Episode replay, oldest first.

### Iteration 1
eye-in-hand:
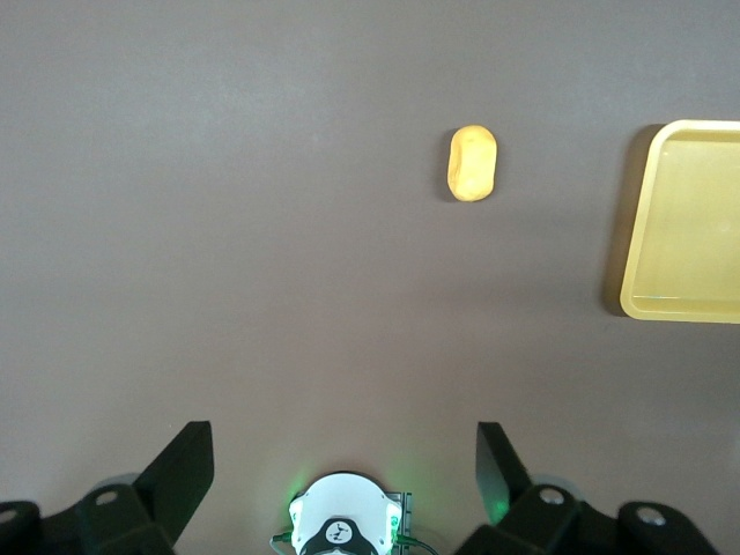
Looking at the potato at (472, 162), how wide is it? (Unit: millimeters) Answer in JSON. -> {"result_mm": 61}

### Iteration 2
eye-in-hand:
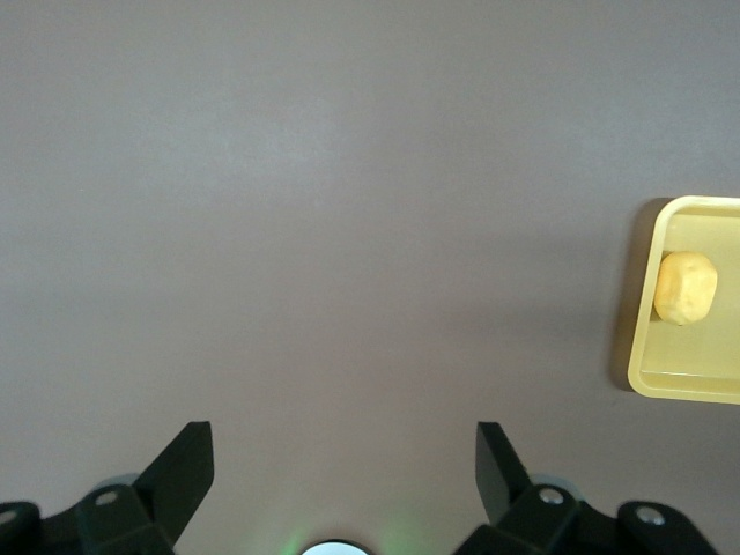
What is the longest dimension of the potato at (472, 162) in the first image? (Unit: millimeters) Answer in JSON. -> {"result_mm": 91}

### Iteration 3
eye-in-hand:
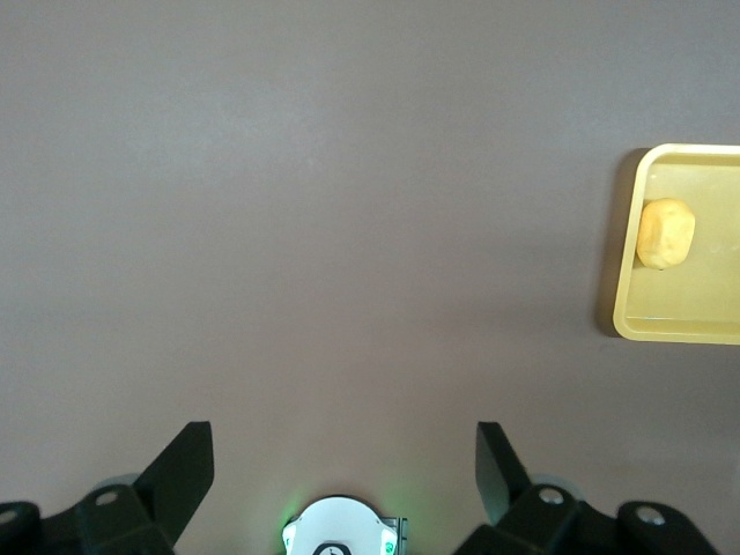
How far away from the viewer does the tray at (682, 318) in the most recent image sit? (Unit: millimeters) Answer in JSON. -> {"result_mm": 620}
